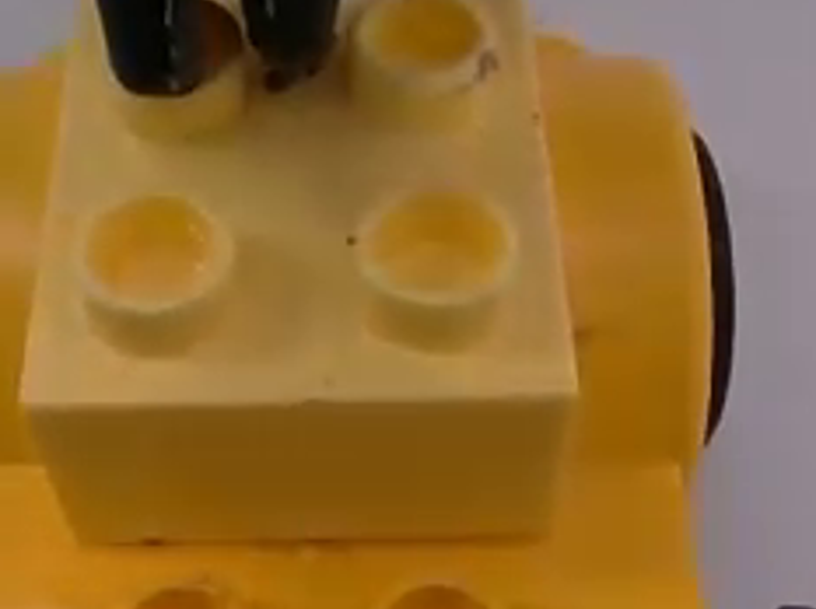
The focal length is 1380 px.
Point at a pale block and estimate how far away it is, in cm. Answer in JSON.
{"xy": [306, 446], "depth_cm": 8.1}
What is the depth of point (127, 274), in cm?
8.3
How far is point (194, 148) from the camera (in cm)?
9.0
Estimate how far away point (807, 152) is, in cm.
13.8
